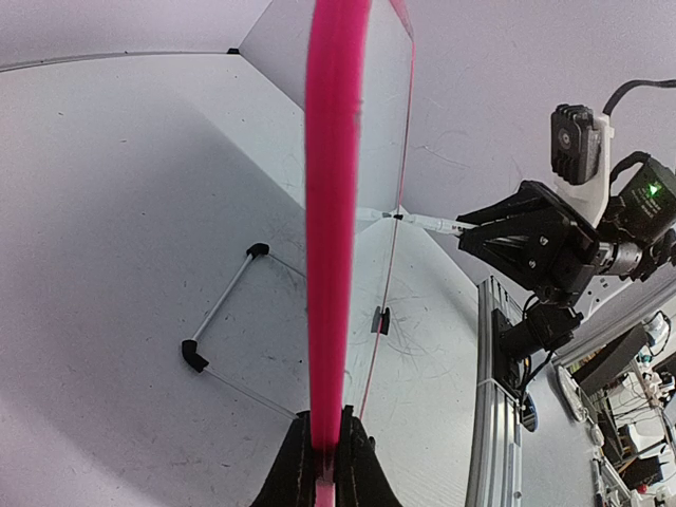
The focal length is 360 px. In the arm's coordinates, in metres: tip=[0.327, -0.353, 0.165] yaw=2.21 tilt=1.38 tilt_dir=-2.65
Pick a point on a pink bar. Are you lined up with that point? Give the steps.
Pink bar: pixel (341, 20)
Going straight down, the gripper lands at: (174, 488)
Offset right in the picture ~ -0.057 m (measured parallel to the ground, though from here the point appears right of the landing spot)
Offset up in the picture ~ 0.007 m
Picture right, in the arm's axes = (cos(yaw), sin(yaw)) = (cos(2.21), sin(2.21)) = (-0.597, 0.803)
Picture up, in the arm's axes = (-sin(yaw), cos(yaw)) = (-0.803, -0.597)
Move = offset right * picture right + offset up * picture up = -0.057 * (-0.597, 0.803) + 0.007 * (-0.803, -0.597) = (0.028, -0.050) m
New position = tip + move = (0.327, -0.353) + (0.028, -0.050) = (0.355, -0.403) m
Length of the move = sqrt(0.028**2 + (-0.050)**2) = 0.057 m
Lined up (within 0.02 m)? 0.057 >= 0.02, so no
